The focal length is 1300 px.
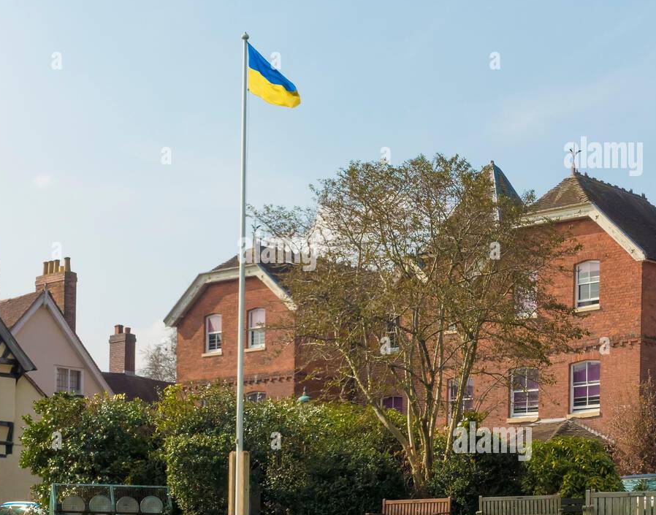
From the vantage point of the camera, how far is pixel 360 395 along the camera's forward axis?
3999cm

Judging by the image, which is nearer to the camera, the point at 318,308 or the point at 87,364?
the point at 318,308

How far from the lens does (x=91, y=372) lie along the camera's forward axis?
160 feet

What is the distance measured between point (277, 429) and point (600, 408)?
1401 cm

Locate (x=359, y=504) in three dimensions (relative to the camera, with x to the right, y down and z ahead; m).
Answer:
(0.67, 5.29, 27.75)

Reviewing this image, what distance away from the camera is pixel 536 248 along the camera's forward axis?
29.0 metres

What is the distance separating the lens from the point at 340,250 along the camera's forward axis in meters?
29.4

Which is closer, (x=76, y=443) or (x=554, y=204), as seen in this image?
(x=76, y=443)

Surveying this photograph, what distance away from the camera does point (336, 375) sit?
149 feet

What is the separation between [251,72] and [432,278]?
237 inches

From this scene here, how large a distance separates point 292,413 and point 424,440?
338 cm

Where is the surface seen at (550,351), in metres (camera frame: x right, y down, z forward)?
(5.06, 2.15, 29.76)

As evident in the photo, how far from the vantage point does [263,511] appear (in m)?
29.1

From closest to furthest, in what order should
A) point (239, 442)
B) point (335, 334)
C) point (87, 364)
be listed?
point (239, 442), point (335, 334), point (87, 364)

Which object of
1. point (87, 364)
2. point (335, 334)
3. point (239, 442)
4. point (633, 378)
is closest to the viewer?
point (239, 442)

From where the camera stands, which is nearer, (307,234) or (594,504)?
(594,504)

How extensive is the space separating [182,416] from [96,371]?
20297mm

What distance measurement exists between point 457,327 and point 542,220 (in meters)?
11.4

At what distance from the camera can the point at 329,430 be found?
1169 inches

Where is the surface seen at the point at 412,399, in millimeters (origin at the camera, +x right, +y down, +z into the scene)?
(1859, 3142, 28659)

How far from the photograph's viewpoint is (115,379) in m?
55.4

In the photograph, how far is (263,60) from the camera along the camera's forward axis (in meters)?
26.3

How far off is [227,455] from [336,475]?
7.91ft
